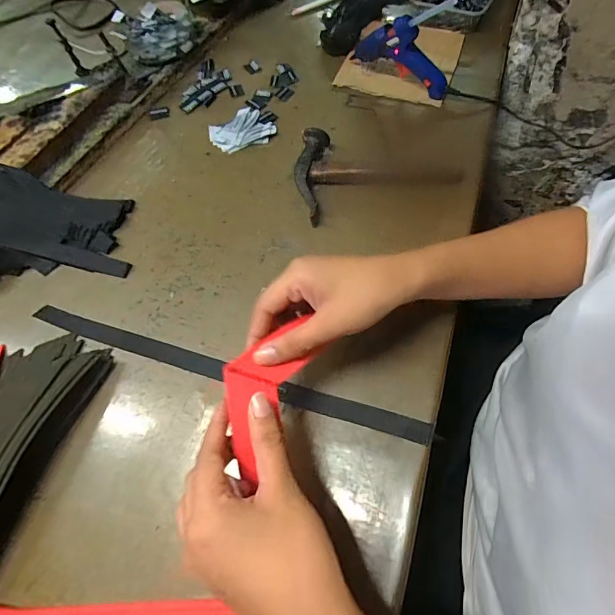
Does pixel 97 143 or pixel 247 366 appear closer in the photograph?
pixel 247 366

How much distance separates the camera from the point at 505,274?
314mm

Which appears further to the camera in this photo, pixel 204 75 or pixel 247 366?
pixel 204 75

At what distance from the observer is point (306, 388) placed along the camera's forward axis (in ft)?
1.22

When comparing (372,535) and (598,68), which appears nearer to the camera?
(372,535)

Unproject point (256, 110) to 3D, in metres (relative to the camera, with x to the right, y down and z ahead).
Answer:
(-0.065, -0.262, 0.525)

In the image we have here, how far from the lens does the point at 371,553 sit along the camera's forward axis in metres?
0.32

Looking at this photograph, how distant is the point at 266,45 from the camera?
0.58 m

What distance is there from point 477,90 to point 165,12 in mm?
470

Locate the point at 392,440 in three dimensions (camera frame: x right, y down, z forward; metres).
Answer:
(0.072, 0.103, 0.344)

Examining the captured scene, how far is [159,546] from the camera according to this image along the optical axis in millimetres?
349

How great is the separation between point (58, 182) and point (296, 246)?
0.950 feet

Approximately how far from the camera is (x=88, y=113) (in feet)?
1.74

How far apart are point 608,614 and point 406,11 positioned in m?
0.77

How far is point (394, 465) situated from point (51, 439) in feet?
0.91

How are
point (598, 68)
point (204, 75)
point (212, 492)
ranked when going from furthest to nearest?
point (204, 75), point (598, 68), point (212, 492)

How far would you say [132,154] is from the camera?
51.9 centimetres

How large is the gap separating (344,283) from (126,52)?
0.53 metres

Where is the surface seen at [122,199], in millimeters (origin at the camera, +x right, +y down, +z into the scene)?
(-205, -128, 496)

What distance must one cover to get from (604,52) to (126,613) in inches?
26.71

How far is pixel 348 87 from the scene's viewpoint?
52.6cm

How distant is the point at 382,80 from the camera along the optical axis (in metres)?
0.52

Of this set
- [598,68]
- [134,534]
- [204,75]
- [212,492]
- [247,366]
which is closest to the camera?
[212,492]
